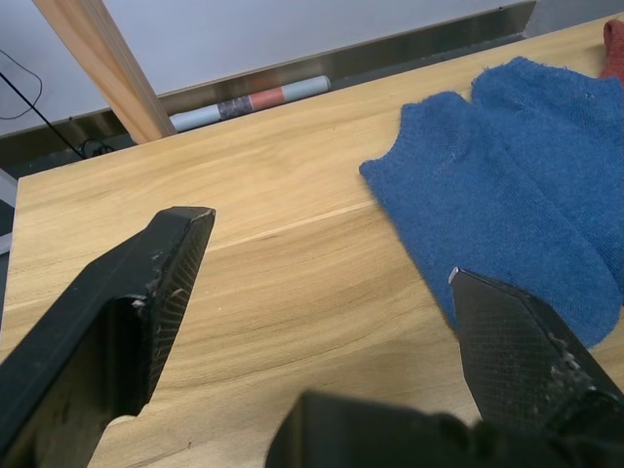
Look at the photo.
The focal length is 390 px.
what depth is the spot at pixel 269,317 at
Estimated at 22.9 cm.
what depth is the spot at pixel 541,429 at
Estimated at 6.9 cm.
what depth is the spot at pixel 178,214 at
Estimated at 8.2 cm.
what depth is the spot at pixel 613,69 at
Estimated at 22.8 cm.
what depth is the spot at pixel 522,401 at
Estimated at 7.3 cm.
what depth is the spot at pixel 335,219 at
Estimated at 24.8 cm.
